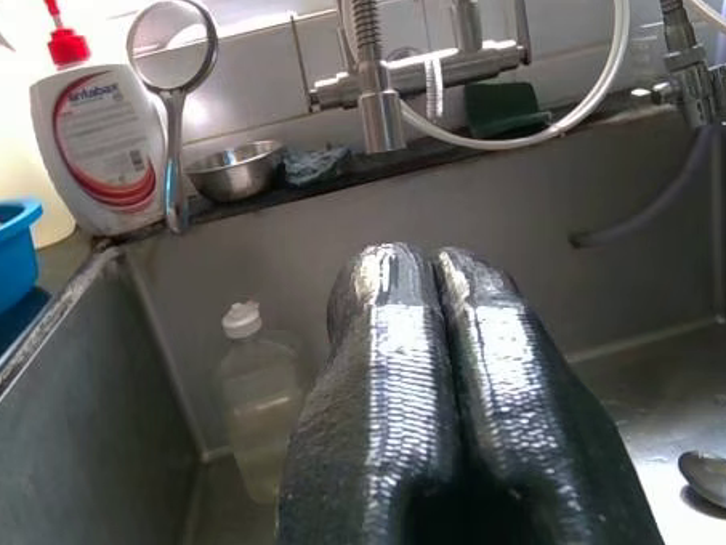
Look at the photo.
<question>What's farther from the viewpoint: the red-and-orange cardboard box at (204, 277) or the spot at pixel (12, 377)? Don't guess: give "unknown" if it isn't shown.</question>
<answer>unknown</answer>
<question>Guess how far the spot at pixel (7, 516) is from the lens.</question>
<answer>about 302 millimeters</answer>
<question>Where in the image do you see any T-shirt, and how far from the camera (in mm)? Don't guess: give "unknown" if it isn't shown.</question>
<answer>unknown</answer>
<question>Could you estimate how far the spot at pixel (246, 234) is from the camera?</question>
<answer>about 542 millimeters</answer>
